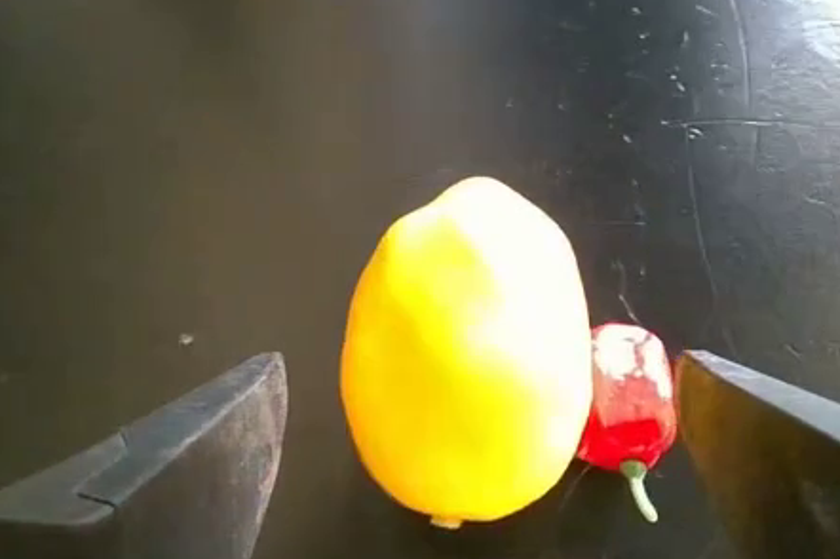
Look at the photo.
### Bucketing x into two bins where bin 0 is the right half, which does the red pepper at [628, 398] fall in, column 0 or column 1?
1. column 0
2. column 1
1

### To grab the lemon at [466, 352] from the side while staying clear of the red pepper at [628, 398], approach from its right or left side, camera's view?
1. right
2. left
2

